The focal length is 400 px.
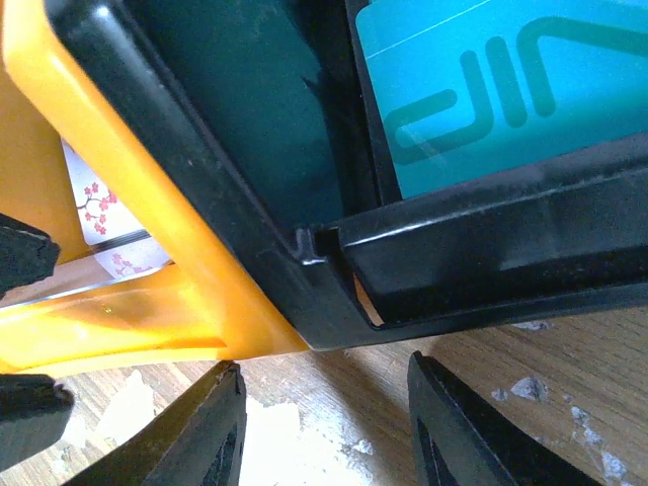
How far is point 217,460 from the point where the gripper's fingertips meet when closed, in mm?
30

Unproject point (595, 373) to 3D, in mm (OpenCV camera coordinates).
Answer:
(56, 27, 81)

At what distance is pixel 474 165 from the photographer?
8.3cm

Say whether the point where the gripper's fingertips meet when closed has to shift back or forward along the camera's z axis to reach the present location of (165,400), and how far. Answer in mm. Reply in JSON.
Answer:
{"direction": "forward", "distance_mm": 40}

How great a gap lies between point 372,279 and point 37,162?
146mm

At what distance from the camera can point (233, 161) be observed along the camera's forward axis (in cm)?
4.9

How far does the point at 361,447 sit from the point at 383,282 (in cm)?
6.3

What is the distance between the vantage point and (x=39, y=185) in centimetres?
14.3

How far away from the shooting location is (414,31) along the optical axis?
0.091 meters

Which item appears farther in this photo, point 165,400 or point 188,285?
point 165,400

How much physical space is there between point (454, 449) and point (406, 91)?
0.075 m

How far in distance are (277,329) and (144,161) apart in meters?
0.037

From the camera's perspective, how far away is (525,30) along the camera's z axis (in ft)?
0.266

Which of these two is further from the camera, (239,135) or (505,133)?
(505,133)

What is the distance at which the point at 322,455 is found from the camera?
10.7 cm

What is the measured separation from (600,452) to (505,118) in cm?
7.1

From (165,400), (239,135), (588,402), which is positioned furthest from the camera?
(165,400)

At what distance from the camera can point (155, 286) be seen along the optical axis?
73 millimetres

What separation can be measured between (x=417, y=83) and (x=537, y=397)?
0.245 feet

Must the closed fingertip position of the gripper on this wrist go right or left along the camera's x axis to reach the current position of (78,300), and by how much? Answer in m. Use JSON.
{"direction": "left", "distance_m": 0.053}

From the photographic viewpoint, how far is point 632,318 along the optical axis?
0.080 meters

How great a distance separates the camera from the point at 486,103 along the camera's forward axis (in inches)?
3.29

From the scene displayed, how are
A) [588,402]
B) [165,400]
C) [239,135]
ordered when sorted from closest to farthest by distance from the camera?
[239,135] → [588,402] → [165,400]

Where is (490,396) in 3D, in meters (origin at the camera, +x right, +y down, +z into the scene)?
(0.038, 0.035, 0.090)

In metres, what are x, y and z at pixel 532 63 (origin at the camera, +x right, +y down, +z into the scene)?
(0.042, -0.037, 0.080)

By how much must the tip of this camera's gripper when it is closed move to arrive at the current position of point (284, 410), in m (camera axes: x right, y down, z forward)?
(-0.012, 0.015, 0.018)
